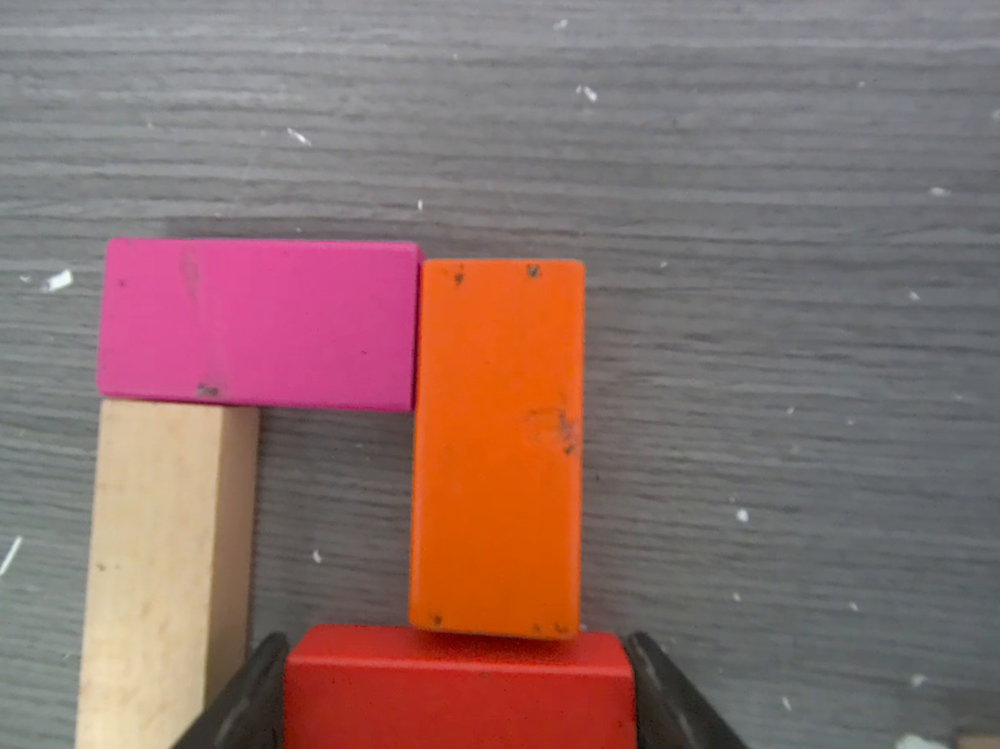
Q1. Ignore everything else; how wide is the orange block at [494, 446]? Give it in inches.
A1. 1.1 in, roughly.

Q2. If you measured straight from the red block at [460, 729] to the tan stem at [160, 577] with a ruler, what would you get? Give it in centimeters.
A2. Around 5.7 cm.

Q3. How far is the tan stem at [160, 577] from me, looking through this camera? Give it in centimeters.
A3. I'd estimate 9.0 cm.

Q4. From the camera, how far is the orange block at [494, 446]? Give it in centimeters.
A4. Close to 8.5 cm.

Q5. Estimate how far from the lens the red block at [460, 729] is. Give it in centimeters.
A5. The depth is 7.9 cm.

